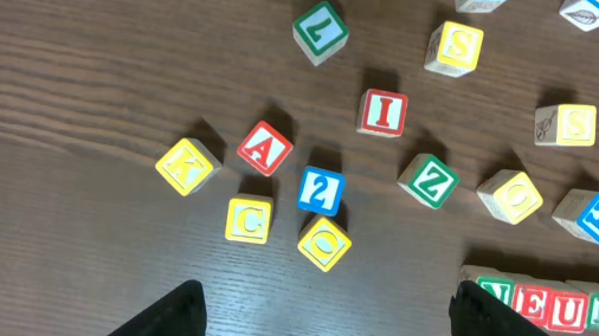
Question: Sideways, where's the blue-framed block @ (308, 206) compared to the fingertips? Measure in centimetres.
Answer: Left by 1.2 centimetres.

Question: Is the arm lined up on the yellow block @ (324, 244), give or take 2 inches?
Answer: No.

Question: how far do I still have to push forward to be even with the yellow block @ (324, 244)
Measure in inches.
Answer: Around 6.1 inches.

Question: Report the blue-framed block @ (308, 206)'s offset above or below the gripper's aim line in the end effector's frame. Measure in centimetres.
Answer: Down by 7.4 centimetres.

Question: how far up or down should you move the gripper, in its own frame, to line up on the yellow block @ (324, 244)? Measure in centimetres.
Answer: Down by 10.0 centimetres.

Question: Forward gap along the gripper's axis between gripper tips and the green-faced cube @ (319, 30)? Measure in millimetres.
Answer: Around 215 millimetres.

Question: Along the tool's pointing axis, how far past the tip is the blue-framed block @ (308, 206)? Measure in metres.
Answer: Around 0.164 metres.

